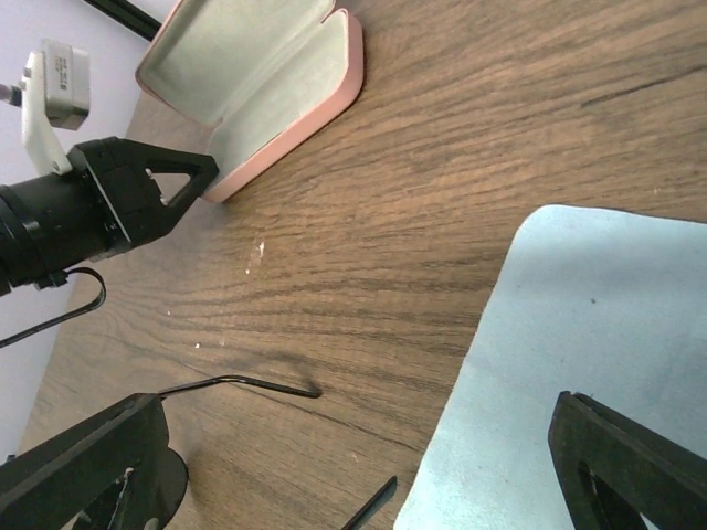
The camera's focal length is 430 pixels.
farther from camera (the spot at 351,195 vs the spot at 132,263):
The spot at 132,263
lens-to-spot at 404,181 distance:
197 millimetres
additional distance the spot at 539,226 beyond the spot at 654,269:
27 millimetres
the spot at 632,209 depth:
125 millimetres
distance camera to the spot at 138,463:
83 millimetres
